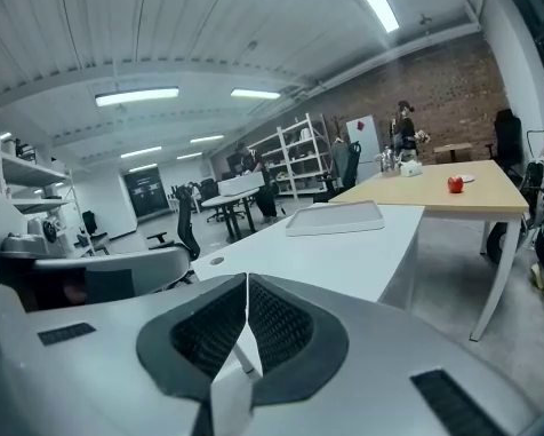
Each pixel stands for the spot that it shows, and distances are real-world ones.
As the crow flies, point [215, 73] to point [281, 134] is 2.48 metres.
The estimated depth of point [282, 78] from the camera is 2.80 metres.
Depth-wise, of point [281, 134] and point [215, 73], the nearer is point [215, 73].
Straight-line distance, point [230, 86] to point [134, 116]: 2.13 metres.
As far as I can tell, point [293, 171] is 4.96 metres from the camera.
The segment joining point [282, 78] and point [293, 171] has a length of 2.59 metres.
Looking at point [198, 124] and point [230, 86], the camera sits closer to point [230, 86].
